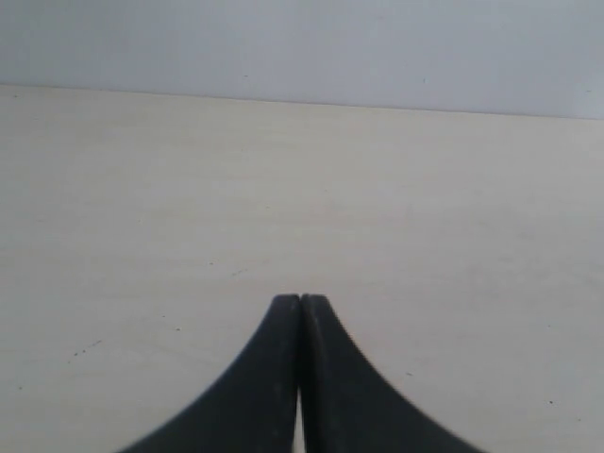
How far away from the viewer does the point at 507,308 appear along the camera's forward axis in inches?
14.66

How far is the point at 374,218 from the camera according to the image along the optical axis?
0.453 meters

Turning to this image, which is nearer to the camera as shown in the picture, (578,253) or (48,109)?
(578,253)

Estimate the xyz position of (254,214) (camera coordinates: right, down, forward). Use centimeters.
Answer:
(-4.4, 0.9, 44.3)

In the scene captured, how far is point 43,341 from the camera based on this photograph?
1.023 ft

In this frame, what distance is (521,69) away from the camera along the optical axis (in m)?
0.656

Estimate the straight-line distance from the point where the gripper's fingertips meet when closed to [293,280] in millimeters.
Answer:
258

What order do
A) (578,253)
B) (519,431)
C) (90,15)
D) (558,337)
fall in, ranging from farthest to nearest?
(90,15), (578,253), (558,337), (519,431)

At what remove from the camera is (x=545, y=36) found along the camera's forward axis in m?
0.631

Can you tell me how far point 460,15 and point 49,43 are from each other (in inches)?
20.65

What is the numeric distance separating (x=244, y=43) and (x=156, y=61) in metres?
0.119

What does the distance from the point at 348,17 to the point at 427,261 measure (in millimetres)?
348

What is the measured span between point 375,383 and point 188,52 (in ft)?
1.968

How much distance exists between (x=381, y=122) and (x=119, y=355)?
453mm

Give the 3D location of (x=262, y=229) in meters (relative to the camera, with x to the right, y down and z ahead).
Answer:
(-0.034, 0.022, 0.426)

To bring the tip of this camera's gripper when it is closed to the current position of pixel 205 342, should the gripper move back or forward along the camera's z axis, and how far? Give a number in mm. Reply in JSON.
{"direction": "forward", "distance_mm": 202}

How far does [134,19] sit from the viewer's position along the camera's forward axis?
0.580 m

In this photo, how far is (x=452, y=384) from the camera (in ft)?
1.025

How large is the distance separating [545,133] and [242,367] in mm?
681

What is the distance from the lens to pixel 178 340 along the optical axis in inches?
12.63

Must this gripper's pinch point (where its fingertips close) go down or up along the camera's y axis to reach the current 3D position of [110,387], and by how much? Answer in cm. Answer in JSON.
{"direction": "down", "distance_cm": 8.0}

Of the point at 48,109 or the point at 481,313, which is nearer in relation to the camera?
the point at 481,313

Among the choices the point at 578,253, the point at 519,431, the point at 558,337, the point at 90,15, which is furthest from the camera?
the point at 90,15

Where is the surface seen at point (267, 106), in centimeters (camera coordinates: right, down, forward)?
(-4.5, -13.8, 64.6)

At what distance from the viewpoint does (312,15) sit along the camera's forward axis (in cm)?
59.1

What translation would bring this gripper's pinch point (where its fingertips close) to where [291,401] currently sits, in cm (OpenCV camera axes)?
(-0.3, -0.1, -4.5)

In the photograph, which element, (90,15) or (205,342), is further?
(90,15)
